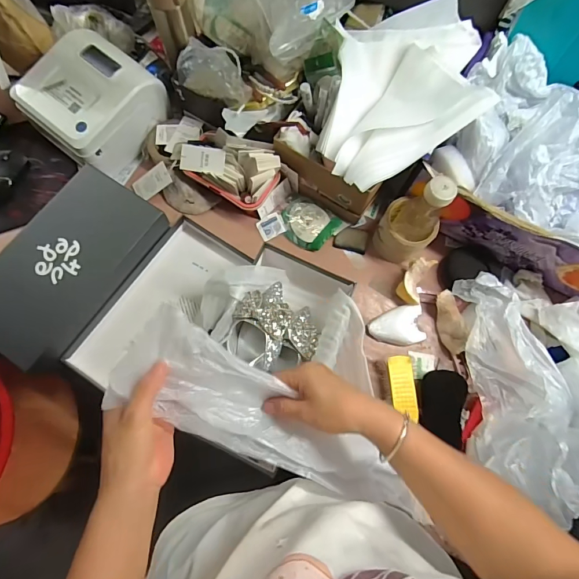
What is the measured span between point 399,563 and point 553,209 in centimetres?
55.2

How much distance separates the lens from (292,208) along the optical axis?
686 millimetres

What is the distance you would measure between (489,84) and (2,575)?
165.4 cm

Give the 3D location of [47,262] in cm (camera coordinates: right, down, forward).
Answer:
(-36.2, -4.1, 55.5)

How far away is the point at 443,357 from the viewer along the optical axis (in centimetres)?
63.7

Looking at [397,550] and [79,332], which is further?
[79,332]

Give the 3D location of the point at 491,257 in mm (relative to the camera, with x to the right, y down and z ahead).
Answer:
(353, -56, 670)

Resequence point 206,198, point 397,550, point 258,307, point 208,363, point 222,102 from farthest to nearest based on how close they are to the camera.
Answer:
point 206,198 > point 222,102 > point 258,307 > point 208,363 > point 397,550

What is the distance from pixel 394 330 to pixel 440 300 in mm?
89

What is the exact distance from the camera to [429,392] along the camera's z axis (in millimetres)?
602

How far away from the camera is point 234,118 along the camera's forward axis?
1.981ft

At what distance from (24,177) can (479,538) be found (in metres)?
0.86

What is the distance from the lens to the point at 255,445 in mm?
414

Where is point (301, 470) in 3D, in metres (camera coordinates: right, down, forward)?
(0.013, 0.195, 0.413)

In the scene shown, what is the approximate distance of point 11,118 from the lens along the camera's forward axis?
0.69 meters

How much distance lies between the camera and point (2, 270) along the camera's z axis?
0.54 metres

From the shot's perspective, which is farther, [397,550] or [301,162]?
[301,162]

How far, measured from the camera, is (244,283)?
556 millimetres

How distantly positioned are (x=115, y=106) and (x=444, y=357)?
0.68 m

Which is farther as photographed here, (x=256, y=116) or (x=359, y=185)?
(x=256, y=116)

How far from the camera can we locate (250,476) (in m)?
0.50

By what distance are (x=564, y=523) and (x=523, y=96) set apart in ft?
2.00

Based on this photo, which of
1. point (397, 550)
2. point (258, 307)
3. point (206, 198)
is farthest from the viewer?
point (206, 198)
